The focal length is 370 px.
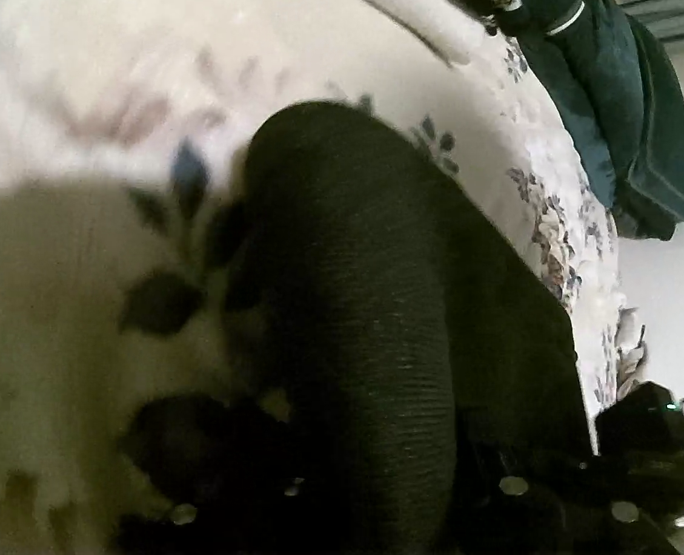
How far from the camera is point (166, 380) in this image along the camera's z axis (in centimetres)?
9.3

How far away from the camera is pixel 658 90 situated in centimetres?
60.0

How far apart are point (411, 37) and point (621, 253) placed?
1054 mm

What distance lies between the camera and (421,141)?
215 mm

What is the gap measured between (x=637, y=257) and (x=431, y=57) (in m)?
1.034

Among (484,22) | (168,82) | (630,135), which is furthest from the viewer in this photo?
(630,135)

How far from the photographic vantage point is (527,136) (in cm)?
38.9

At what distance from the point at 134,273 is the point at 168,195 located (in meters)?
0.027

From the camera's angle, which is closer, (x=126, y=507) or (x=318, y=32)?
(x=126, y=507)

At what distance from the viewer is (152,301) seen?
0.313ft

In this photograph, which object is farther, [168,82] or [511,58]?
[511,58]

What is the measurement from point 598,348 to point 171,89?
629 mm

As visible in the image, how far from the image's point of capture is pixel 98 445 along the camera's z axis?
0.244 ft

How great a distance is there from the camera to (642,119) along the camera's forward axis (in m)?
0.578

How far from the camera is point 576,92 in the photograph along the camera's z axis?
19.71 inches

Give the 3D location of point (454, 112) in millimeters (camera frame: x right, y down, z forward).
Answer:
(83, -132, 260)

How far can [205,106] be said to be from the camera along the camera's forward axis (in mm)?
118

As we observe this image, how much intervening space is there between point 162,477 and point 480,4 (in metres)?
0.315

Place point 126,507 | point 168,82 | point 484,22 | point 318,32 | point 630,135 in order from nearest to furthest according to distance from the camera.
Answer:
1. point 126,507
2. point 168,82
3. point 318,32
4. point 484,22
5. point 630,135

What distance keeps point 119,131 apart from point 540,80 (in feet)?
2.047

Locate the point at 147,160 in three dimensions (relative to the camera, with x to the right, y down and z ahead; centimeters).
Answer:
(-6.2, -3.8, 10.1)

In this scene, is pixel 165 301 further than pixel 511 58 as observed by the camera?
No

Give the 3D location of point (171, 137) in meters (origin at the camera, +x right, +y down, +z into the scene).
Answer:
(-0.058, -0.047, 0.108)
